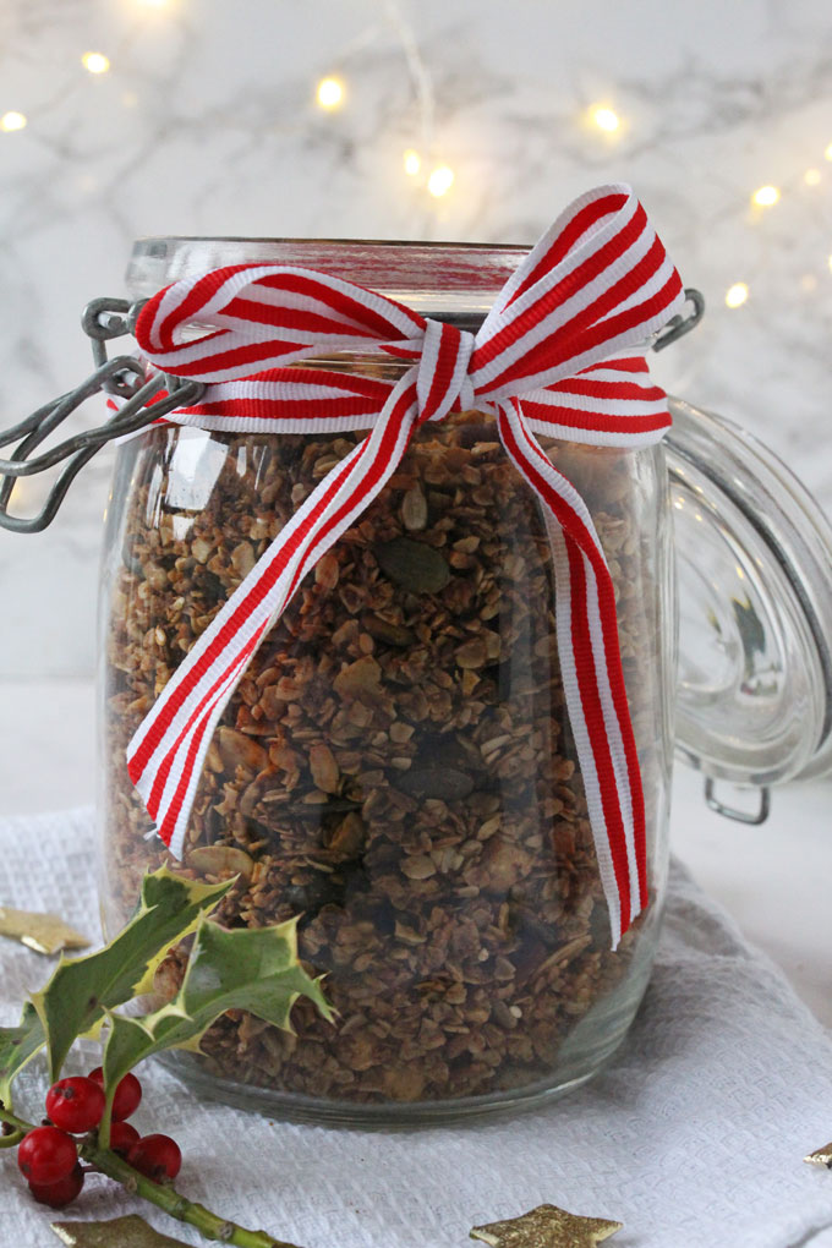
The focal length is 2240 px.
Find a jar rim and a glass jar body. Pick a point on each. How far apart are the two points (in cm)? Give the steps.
Jar rim: at (346, 261), depth ≈ 43.8 cm
Glass jar body: at (394, 761), depth ≈ 42.3 cm
Gap in the image plane ≈ 9.7 cm
Depth gap = 43.8 − 42.3 = 1.5 cm
Total distance = √(gap in the image plane² + depth gap²) = √(9.7² + 1.5²) = 9.8 cm
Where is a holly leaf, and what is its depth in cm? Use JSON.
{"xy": [218, 991], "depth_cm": 41.1}
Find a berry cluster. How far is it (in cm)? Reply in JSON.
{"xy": [81, 1118], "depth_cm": 42.0}
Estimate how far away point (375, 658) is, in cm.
42.1
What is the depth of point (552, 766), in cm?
43.8
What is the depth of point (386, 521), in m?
0.420
